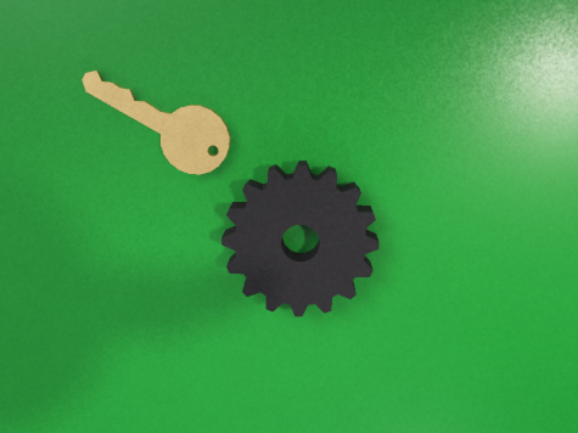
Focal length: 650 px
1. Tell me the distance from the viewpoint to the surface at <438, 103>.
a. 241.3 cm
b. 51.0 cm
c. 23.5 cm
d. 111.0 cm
c. 23.5 cm
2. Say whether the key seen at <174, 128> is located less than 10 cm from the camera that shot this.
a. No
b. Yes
a. No
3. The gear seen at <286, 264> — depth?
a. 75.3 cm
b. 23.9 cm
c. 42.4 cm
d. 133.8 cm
b. 23.9 cm
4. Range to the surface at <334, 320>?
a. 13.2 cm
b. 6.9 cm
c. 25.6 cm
c. 25.6 cm
